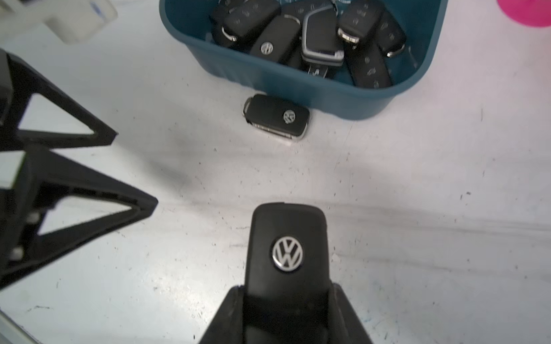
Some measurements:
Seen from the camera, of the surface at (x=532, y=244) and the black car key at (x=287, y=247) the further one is the surface at (x=532, y=244).
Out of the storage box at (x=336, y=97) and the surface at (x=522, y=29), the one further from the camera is the surface at (x=522, y=29).
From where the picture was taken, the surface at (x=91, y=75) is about twenty-nine centimetres away.
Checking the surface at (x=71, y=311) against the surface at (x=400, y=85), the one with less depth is the surface at (x=400, y=85).
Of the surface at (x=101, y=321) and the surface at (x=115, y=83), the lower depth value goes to the surface at (x=101, y=321).
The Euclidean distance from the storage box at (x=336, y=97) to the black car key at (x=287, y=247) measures fourteen centimetres.
